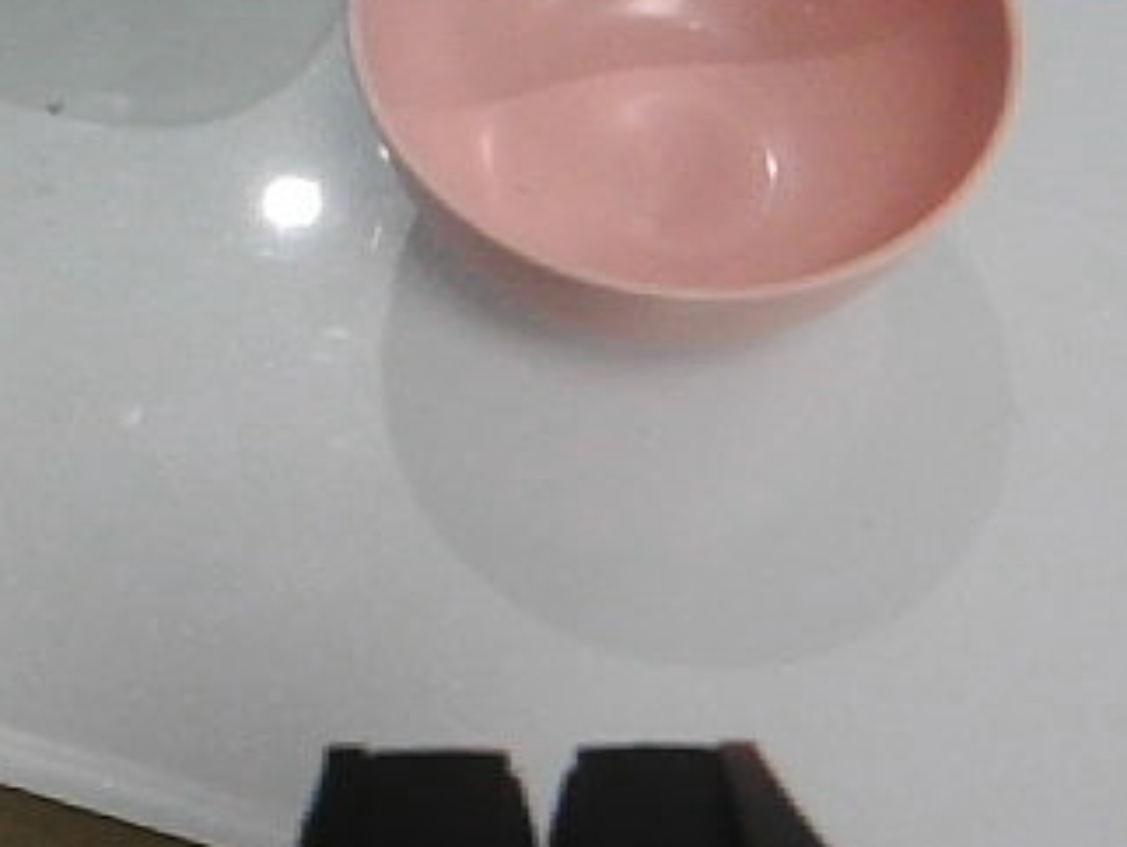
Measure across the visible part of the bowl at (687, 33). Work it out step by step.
Physical size ≈ 13.4 cm
Edge pixels: (351, 38), (1013, 38)
Apparent size = 1013 − 351 = 662 px
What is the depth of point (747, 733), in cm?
33.5
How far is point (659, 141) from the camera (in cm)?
38.6
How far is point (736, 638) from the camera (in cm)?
34.4
